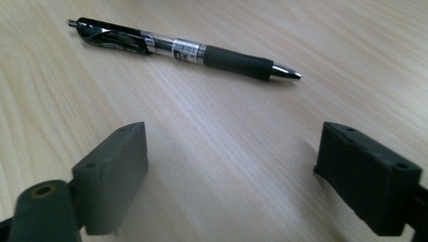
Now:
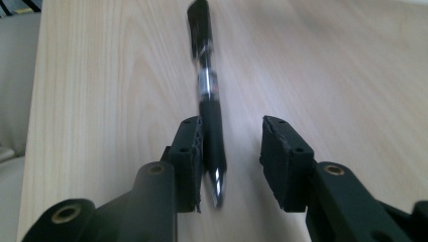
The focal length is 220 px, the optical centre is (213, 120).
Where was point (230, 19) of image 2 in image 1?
out of view
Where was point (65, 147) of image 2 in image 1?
out of view
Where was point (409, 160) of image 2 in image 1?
[213, 26]
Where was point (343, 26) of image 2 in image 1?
out of view
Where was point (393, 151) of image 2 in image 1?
[202, 23]
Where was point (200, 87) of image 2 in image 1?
moved
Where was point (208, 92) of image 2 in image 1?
moved
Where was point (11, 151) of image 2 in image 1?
out of view
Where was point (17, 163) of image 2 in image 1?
out of view
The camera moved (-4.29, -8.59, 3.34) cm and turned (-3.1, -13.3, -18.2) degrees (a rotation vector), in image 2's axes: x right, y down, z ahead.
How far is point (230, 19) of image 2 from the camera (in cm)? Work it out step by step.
In image 1: out of view, so can't triangulate
Depth by eye ≈ 16.2 cm
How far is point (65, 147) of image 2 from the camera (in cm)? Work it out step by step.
In image 1: out of view, so can't triangulate
Depth by eye ≈ 12.4 cm
